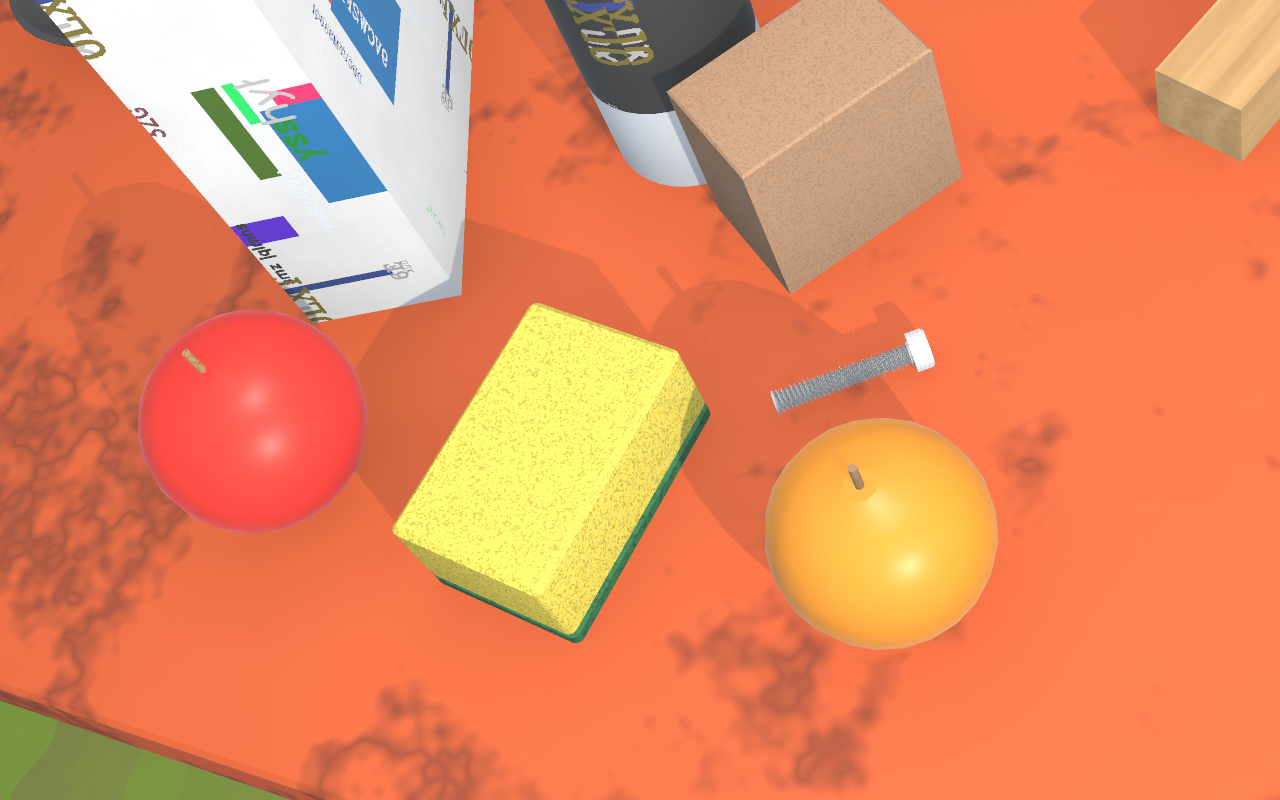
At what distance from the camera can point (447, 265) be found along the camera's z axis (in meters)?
0.593

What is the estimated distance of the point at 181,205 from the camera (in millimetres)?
665

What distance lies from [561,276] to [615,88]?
0.070 metres

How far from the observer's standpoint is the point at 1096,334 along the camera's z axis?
0.522 m

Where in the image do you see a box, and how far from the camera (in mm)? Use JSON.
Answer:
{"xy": [819, 132], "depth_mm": 512}

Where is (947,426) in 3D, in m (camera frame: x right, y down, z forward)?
(0.092, 0.008, 0.522)

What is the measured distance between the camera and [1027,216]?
1.804 ft

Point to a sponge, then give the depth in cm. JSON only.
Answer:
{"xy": [555, 470], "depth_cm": 50.9}

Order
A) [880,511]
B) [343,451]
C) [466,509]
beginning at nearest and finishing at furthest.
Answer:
1. [880,511]
2. [466,509]
3. [343,451]

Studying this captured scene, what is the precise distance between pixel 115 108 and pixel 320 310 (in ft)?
0.534

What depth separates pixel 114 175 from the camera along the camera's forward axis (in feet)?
2.245

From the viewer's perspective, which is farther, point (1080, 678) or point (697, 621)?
point (697, 621)

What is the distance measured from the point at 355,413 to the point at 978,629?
0.202 m

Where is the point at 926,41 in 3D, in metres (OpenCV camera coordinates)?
(0.098, -0.122, 0.596)

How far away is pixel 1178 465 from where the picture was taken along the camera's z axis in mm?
494

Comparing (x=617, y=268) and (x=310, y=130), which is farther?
(x=617, y=268)

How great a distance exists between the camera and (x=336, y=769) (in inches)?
20.72

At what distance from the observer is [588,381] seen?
1.709 feet

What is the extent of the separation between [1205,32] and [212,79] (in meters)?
0.297
